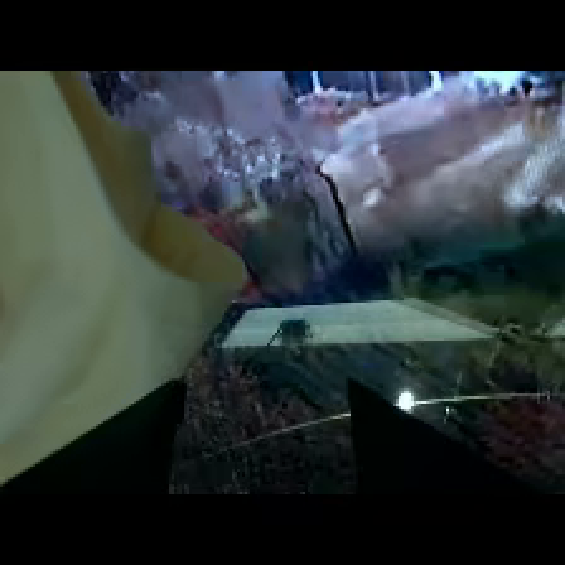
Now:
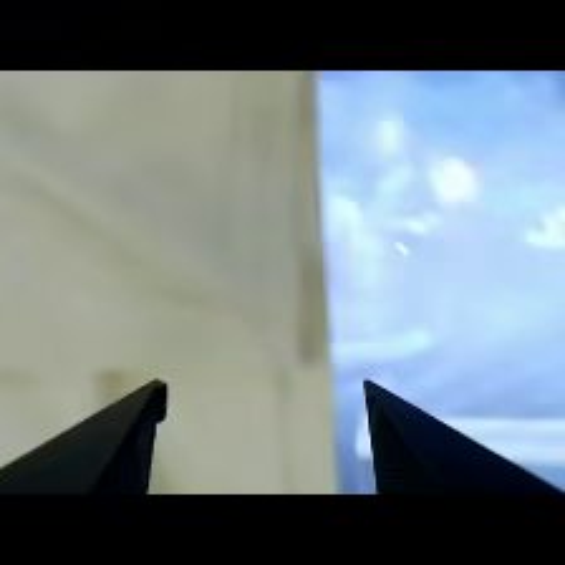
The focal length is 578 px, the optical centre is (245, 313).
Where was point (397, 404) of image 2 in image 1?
on the gripper
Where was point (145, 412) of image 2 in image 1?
on the gripper
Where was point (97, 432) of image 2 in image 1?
on the gripper
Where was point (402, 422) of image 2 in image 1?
on the gripper
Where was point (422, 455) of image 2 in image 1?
on the gripper
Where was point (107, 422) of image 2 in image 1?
on the gripper
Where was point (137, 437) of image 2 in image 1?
on the gripper
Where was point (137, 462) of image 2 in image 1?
on the gripper
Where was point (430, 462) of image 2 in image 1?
on the gripper
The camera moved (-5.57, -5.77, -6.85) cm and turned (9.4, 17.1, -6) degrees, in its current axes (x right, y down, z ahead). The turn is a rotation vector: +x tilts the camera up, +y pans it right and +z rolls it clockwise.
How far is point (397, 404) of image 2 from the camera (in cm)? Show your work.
In image 1: it moves with the camera, so can't triangulate
Estimated depth ≈ 14.7 cm
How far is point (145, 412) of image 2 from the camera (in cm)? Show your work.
In image 1: it moves with the camera, so can't triangulate
Estimated depth ≈ 14.4 cm
